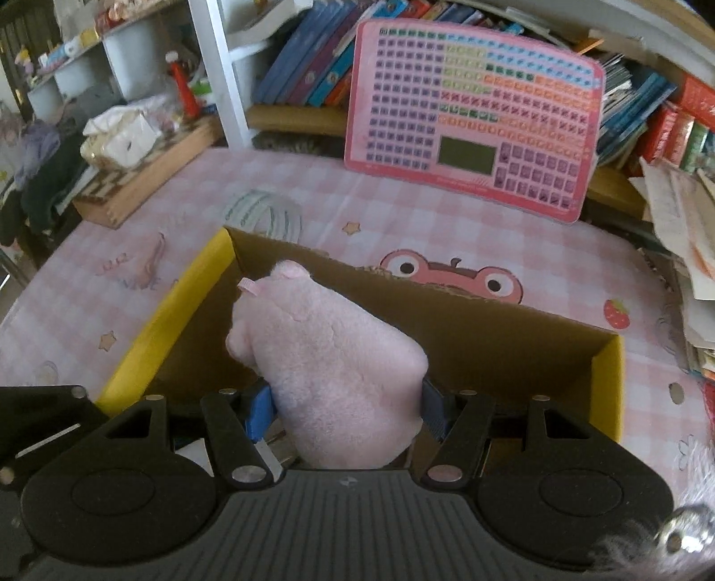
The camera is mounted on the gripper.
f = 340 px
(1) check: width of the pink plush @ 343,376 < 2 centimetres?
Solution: nope
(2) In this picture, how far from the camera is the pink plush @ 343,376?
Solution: 11.4 centimetres
